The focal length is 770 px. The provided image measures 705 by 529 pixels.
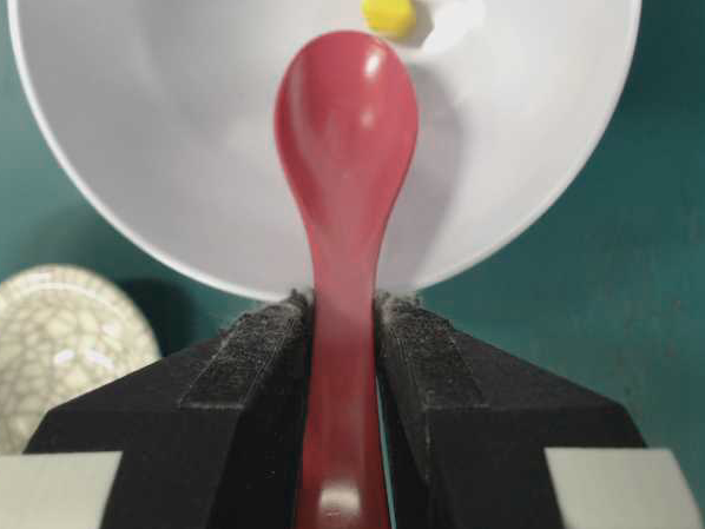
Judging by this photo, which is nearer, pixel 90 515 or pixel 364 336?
pixel 90 515

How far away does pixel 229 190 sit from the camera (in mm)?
219

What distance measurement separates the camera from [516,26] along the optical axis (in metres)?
0.219

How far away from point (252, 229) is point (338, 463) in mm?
83

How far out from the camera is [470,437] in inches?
3.25

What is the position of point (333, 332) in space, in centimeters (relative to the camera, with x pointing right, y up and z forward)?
(-0.4, -1.4, 16.1)

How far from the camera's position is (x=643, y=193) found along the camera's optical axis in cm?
24.8

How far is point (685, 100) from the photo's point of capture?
0.798ft

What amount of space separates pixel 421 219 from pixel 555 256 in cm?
6.9

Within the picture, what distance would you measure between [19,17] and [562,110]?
0.136 m

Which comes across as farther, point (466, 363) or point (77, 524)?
point (466, 363)

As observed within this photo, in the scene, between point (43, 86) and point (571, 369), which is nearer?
point (43, 86)

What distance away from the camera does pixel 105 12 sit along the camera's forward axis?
0.693 ft

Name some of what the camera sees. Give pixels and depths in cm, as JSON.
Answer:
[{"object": "yellow block", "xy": [389, 8], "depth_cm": 22.1}]

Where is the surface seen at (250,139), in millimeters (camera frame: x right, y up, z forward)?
(-31, 38, 233)

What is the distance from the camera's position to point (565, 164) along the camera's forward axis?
0.190m

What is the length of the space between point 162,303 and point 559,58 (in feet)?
0.483

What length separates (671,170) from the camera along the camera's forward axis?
246 mm
